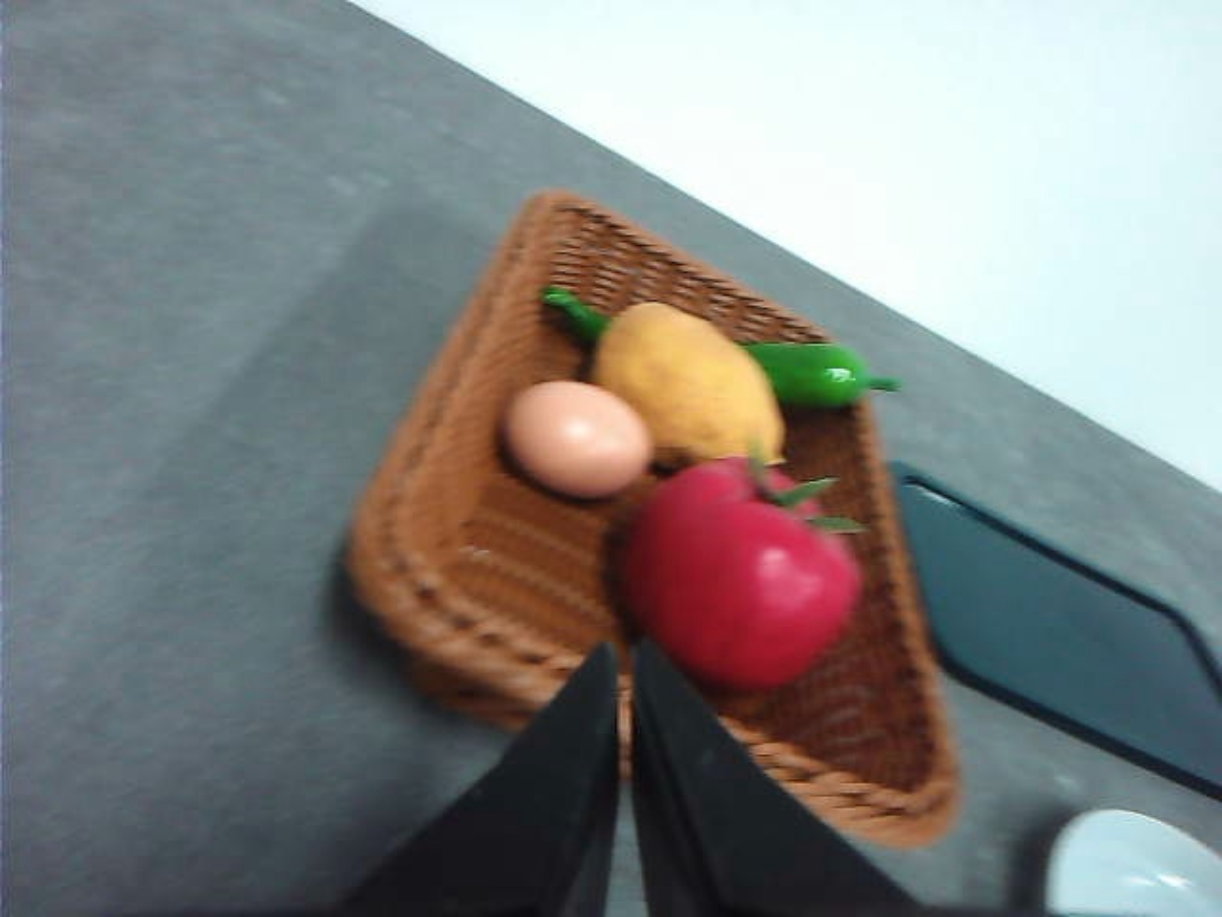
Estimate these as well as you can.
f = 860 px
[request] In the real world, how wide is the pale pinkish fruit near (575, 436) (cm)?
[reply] 6.1 centimeters
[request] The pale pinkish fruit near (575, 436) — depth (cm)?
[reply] 32.5 centimeters
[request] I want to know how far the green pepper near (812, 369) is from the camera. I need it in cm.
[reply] 41.8 centimeters
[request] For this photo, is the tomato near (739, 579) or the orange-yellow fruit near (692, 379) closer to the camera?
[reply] The tomato
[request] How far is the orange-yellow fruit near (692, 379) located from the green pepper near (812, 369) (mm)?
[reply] 87 millimeters
